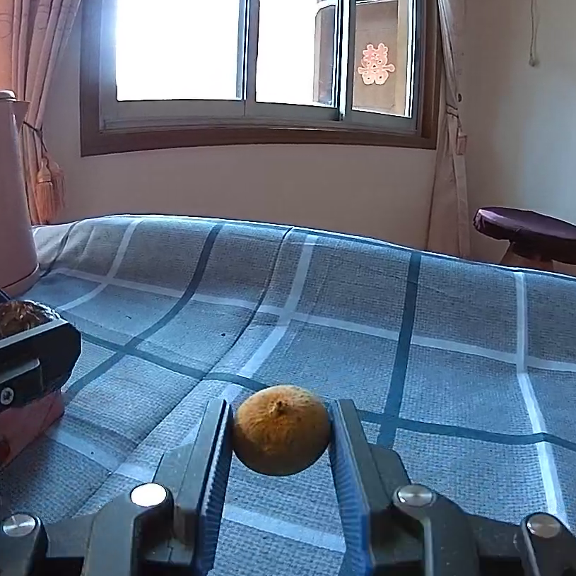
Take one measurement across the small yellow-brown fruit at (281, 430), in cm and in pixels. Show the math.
True size ≈ 2.4 cm
Edge pixels: (281, 385), (281, 475)
Apparent size = 475 - 385 = 90 px
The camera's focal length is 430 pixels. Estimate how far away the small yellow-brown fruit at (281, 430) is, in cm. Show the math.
Distance from the camera = focal length * true size / apparent size = 430 * 2.4 / 90 = 11.5 cm
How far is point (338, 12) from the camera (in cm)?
158.8
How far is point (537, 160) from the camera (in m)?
2.021
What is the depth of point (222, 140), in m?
1.362
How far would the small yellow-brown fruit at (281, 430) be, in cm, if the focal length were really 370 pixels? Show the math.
Distance from the camera = focal length * true size / apparent size = 370 * 2.4 / 90 = 9.9 cm
